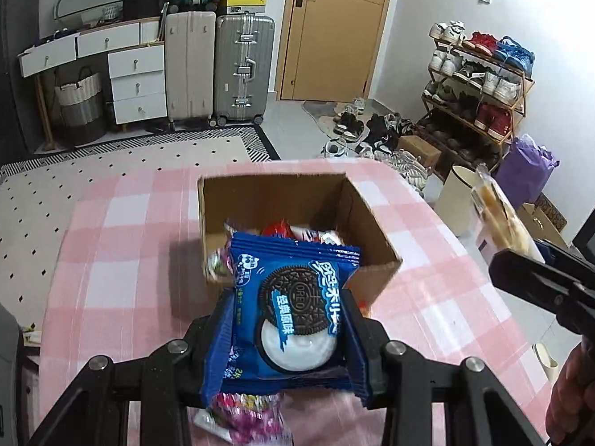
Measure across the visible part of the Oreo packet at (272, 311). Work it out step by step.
Real size ≈ 4.5 cm
Edges: (234, 309), (341, 316)
Size in pixels = √((341 − 234)² + (316 − 309)²) = 107 px
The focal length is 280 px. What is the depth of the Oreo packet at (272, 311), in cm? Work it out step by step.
Distance from the camera = focal length × real size / size in pixels = 280 × 4.5 / 107 = 11.8 cm
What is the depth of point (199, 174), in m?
0.512
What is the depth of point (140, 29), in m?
1.088
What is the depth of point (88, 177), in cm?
115.0
